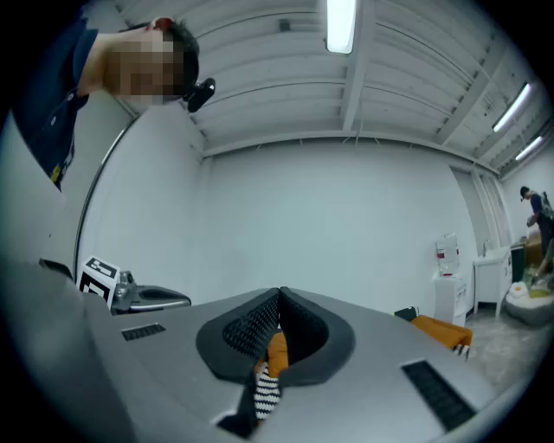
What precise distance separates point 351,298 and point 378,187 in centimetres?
128.7

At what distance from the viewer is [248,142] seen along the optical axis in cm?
164.7

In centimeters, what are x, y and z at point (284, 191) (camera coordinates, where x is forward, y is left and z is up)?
(147.2, -7.4, 36.2)

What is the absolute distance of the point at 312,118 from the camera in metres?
1.465

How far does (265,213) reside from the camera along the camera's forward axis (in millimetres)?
1429

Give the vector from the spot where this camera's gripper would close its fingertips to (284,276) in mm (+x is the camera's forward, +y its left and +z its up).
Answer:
(1101, -69, -464)

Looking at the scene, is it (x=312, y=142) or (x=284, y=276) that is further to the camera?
(x=312, y=142)

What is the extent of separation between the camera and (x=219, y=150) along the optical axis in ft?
5.702

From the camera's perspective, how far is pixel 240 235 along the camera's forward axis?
139.8 cm

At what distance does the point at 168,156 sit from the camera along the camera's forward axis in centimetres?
115.2

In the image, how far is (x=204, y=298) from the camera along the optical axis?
49.13 inches

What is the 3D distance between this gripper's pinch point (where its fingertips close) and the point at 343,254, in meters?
1.276

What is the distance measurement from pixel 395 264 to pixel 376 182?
3.199ft

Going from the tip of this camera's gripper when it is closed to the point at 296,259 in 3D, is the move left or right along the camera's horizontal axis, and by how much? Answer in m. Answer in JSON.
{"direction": "right", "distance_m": 0.188}

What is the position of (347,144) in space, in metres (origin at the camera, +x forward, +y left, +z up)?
(1.561, -0.990, 1.127)

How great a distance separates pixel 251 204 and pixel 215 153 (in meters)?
1.128

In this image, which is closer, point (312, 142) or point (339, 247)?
point (339, 247)

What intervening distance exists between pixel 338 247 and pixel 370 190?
2.624 feet

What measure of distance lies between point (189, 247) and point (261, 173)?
4.415ft

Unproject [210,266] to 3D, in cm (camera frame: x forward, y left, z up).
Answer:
(134.5, 76.2, -49.9)

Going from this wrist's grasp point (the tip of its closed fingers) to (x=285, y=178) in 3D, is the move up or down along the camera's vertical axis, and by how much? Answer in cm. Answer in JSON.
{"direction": "up", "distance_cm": 58.9}

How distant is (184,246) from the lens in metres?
1.452

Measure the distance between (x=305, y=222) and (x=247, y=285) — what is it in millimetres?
886

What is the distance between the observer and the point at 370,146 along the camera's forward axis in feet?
4.930
